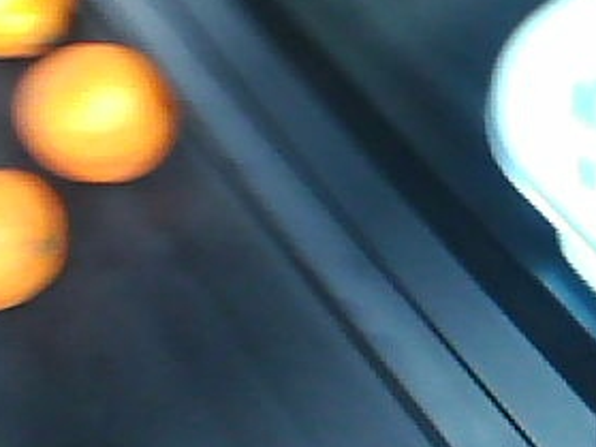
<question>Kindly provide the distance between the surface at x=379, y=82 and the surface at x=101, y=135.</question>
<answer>Approximately 152 millimeters</answer>
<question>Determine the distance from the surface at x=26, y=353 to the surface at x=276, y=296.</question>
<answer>Approximately 138 millimeters</answer>
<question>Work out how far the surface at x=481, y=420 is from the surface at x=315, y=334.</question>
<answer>Approximately 120 millimeters</answer>
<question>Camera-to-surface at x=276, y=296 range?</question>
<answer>Approximately 545 millimeters</answer>
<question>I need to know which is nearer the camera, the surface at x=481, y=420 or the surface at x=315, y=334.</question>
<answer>The surface at x=481, y=420</answer>
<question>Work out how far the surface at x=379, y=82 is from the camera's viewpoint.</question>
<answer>Approximately 570 millimeters</answer>
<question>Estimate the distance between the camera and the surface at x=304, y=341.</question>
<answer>Approximately 533 millimeters</answer>
